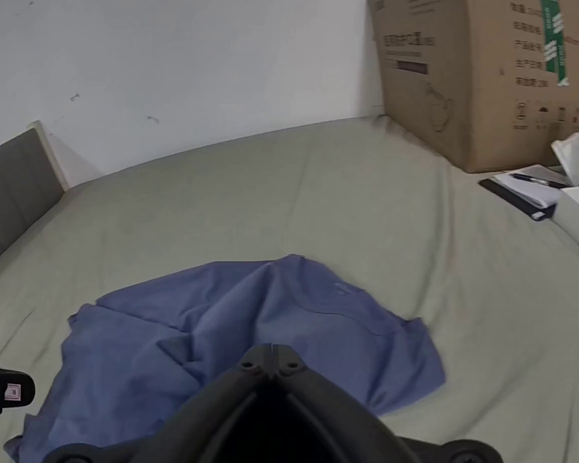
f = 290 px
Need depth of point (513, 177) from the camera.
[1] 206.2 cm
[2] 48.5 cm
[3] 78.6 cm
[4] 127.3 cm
2

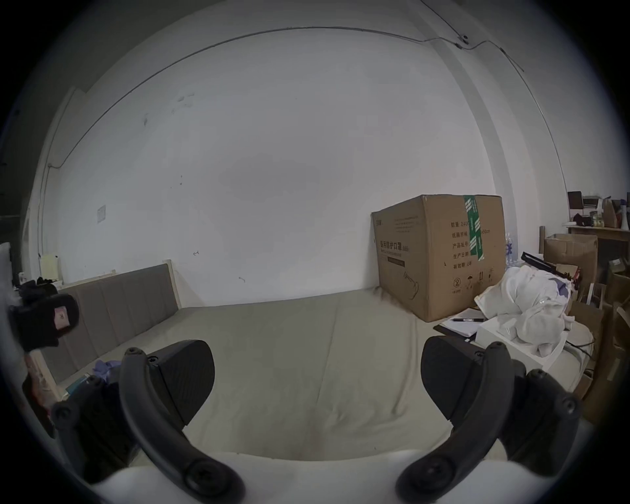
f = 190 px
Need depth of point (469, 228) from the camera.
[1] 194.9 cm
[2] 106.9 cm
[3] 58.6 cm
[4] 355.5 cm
3

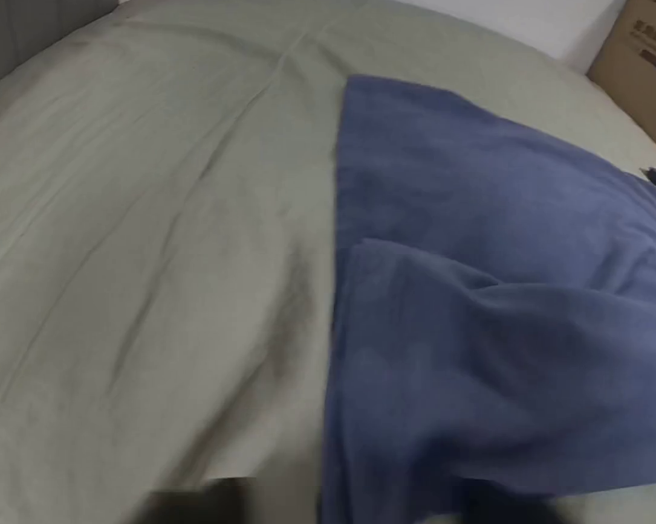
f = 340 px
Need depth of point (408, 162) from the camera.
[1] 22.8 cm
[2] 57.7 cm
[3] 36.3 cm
1

